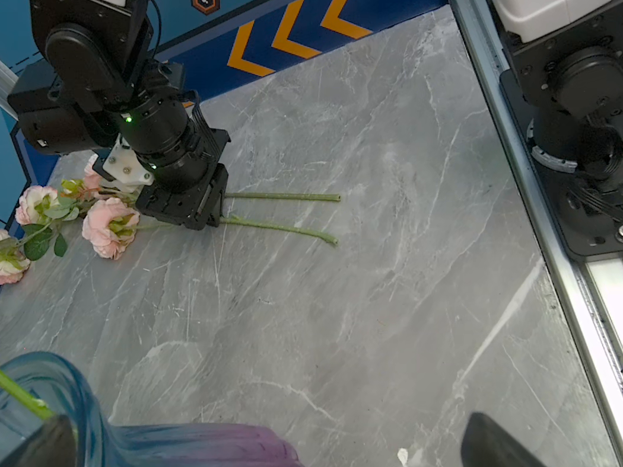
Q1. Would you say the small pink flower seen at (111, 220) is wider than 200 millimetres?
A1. No.

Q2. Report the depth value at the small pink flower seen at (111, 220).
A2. 50.8 centimetres from the camera.

